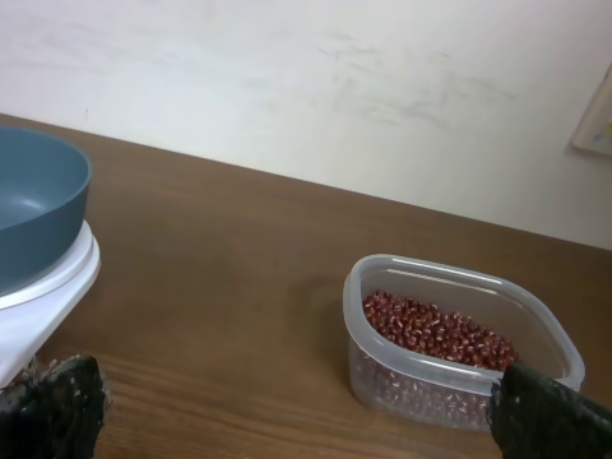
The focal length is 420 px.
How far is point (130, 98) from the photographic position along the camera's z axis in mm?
588

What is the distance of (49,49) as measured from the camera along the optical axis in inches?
22.20

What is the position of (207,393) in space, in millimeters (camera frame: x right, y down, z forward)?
(-67, 111, 281)

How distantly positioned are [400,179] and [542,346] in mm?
353

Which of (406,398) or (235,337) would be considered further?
(235,337)

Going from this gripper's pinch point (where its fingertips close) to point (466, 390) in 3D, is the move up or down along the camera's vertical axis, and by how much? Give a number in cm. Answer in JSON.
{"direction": "down", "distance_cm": 6.1}

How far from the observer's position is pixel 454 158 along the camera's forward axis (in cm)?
59.6

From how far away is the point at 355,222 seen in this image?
0.546m

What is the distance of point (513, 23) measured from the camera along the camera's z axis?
0.507 m

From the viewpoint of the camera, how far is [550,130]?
1.859 feet

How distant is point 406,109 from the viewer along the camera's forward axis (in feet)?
1.864

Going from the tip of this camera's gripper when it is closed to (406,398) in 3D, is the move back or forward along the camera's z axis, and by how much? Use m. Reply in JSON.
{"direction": "forward", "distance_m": 0.179}

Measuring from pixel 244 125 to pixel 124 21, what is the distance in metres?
0.204

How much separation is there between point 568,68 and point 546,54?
3.5 cm

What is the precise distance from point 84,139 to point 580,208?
739 millimetres

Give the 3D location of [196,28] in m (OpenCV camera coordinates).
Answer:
(-0.143, -0.263, 0.538)

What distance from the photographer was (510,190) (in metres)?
0.613

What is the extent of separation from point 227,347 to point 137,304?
0.086 metres

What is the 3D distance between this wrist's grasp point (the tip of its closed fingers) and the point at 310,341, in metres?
0.255

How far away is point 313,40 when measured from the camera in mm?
535

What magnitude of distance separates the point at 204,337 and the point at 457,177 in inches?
17.54

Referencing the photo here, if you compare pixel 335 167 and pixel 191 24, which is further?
pixel 335 167

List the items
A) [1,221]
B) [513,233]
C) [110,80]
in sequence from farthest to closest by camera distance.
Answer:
[513,233] → [110,80] → [1,221]

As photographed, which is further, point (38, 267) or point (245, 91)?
point (245, 91)

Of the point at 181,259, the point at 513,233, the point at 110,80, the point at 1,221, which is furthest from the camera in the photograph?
the point at 513,233

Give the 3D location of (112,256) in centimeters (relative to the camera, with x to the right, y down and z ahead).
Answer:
(-17.9, 2.5, 38.2)

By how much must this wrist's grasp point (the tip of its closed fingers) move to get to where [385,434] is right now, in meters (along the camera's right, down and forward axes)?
(0.055, 0.105, 0.187)
